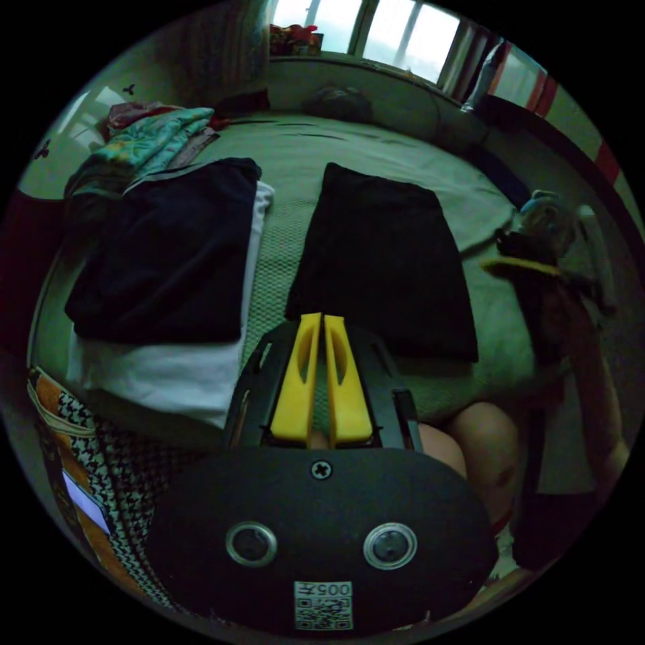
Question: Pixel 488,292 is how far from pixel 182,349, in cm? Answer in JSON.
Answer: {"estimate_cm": 71.9}

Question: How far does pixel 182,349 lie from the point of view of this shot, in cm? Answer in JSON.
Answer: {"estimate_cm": 24.8}

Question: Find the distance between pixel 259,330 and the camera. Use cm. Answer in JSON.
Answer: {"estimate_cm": 30.4}

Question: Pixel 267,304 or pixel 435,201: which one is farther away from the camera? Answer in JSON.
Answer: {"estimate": "pixel 435,201"}

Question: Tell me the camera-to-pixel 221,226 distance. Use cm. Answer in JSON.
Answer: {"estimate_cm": 27.4}

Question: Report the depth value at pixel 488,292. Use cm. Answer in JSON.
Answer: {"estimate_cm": 40.8}

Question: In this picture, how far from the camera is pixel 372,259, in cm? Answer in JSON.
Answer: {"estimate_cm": 35.6}

